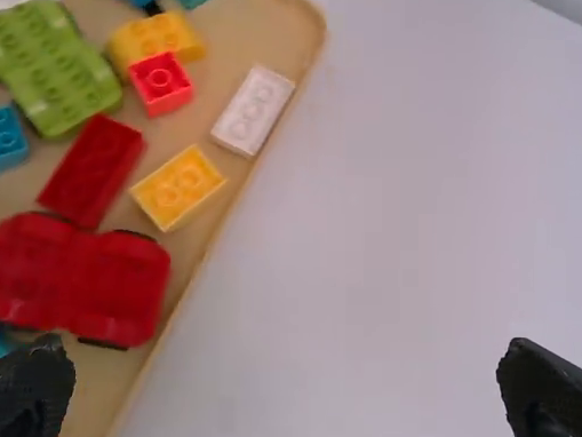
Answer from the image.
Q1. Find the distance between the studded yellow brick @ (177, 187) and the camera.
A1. around 26.0 cm

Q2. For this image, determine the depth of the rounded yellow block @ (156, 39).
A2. around 29.0 cm

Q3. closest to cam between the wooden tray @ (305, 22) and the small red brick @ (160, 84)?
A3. the small red brick

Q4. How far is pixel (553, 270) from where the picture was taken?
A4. around 31.6 cm

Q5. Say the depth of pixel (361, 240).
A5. around 29.7 cm

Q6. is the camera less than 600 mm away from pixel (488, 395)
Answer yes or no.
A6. yes

